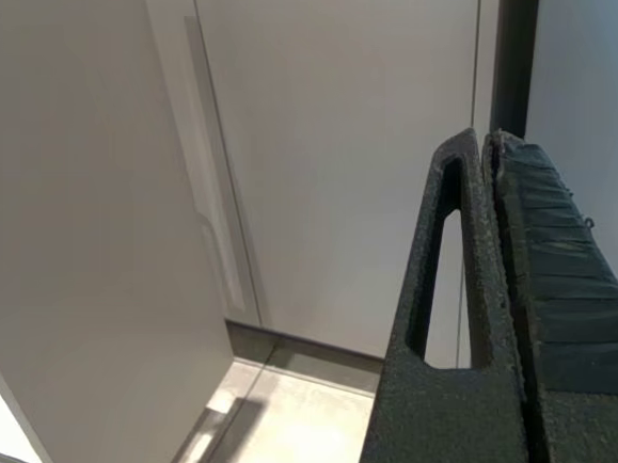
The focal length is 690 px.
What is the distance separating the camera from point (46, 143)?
0.603m

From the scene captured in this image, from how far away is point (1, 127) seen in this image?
1.835 ft

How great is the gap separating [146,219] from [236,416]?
0.386m

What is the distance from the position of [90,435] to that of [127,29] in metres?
0.406

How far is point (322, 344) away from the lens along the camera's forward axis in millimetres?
1028

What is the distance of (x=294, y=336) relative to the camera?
1.043m

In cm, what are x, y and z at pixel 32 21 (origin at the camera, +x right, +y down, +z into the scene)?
(-20.8, -16.2, 55.7)

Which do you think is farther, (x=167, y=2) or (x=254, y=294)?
(x=254, y=294)

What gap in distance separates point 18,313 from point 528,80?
46.8 cm

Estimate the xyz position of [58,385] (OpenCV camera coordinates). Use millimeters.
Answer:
(-226, 140, 693)

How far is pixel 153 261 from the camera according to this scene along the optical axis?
0.779 m

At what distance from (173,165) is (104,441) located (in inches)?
11.66

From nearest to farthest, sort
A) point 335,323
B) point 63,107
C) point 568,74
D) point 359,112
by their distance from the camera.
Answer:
1. point 568,74
2. point 63,107
3. point 359,112
4. point 335,323

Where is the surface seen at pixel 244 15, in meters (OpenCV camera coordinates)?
(-0.064, -0.220, 0.703)

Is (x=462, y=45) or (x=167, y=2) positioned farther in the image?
(x=167, y=2)

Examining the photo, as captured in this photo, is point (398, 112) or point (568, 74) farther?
point (398, 112)

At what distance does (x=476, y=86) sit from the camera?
2.089 ft

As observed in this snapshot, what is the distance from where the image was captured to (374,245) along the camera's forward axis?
2.763 feet

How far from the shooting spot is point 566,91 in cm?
52.3

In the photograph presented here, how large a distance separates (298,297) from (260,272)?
0.202 feet

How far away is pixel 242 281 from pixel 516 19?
0.562m

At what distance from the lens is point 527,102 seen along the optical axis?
1.836 ft

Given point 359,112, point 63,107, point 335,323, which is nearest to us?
point 63,107
